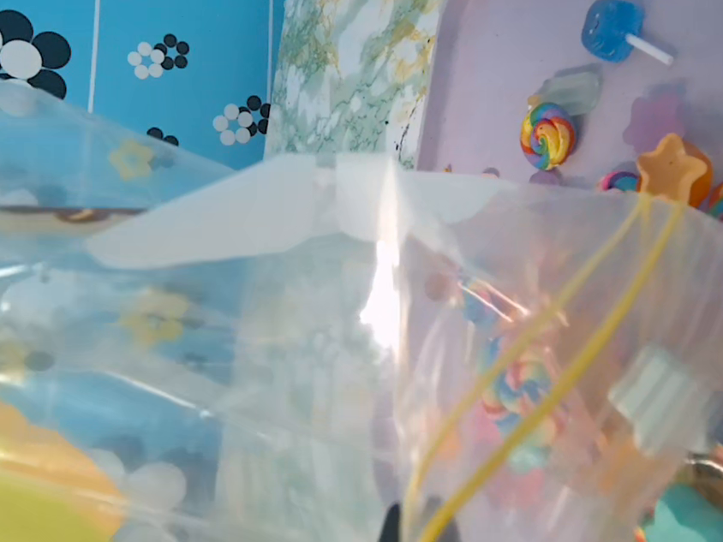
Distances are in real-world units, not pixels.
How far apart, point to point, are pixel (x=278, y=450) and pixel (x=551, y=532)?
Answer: Roughly 50 millimeters.
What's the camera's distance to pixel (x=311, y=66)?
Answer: Roughly 509 millimeters.
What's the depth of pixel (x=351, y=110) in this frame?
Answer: Roughly 422 millimeters.
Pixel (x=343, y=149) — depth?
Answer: Roughly 430 millimeters.
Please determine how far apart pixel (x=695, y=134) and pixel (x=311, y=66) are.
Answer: Roughly 393 millimeters.
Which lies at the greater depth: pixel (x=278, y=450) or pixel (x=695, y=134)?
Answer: Pixel (x=695, y=134).
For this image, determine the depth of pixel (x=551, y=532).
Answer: Roughly 80 millimeters.
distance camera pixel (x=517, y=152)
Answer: Roughly 245 millimeters.
